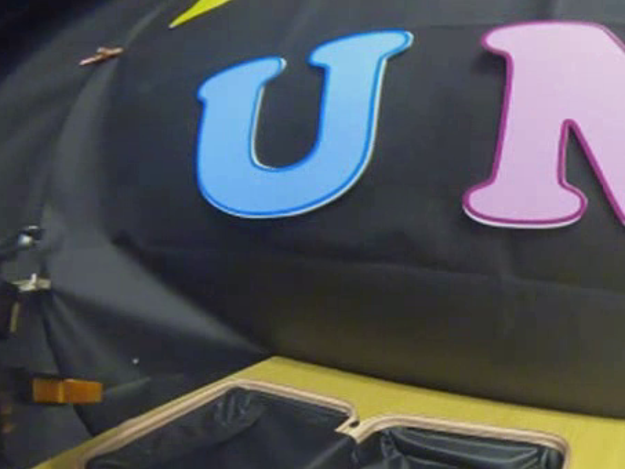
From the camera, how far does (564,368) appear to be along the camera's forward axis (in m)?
0.386

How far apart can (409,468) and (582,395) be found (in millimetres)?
238

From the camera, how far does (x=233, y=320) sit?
31.36 inches

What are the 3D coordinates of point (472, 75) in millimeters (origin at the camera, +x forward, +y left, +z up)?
(392, -134, 200)

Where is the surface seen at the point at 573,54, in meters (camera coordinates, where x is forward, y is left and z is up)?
(0.323, -0.207, 0.227)

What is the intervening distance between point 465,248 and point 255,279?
374 millimetres

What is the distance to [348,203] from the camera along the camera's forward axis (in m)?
0.515

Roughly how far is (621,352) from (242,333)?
67.3cm

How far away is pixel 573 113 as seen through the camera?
331mm

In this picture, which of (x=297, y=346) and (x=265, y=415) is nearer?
(x=265, y=415)

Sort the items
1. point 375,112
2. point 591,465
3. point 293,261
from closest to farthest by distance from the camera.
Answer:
point 591,465, point 375,112, point 293,261

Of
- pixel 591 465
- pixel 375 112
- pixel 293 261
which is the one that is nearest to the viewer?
pixel 591 465

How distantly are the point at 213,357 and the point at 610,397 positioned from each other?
2.540 ft

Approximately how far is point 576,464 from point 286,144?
1.888ft

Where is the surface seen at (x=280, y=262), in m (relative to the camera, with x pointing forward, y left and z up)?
(0.631, 0.048, -0.044)

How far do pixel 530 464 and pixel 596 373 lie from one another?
160 millimetres

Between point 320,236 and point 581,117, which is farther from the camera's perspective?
point 320,236

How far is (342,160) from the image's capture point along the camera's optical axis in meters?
0.504

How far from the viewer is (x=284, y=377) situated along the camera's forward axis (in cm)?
70.8

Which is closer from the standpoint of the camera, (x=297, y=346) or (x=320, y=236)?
(x=320, y=236)

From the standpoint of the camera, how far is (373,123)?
0.469 meters

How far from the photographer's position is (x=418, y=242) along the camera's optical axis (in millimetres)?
466

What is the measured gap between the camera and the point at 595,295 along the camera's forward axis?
0.344 metres
